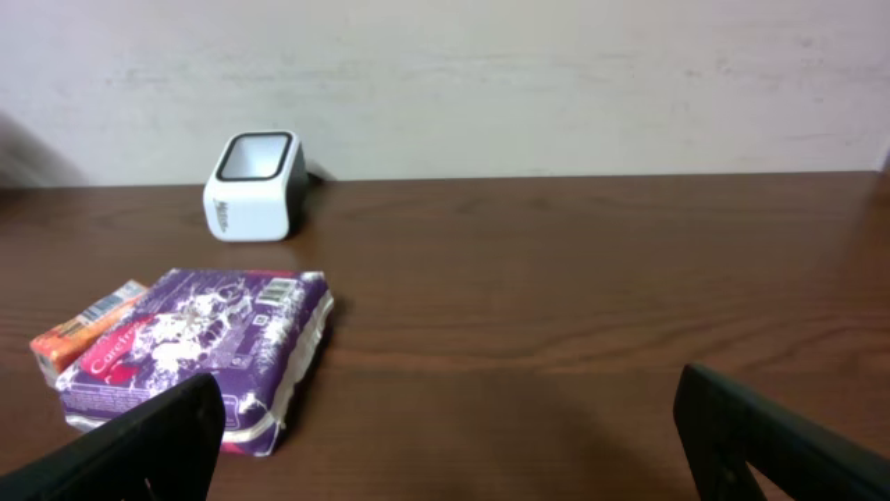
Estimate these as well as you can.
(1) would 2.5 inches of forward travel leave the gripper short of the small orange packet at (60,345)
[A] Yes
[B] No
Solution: A
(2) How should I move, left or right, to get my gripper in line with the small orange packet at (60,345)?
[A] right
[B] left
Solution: B
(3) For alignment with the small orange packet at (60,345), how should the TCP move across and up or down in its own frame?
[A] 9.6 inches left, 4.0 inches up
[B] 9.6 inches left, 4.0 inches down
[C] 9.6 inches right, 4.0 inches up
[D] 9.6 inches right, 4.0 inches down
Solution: B
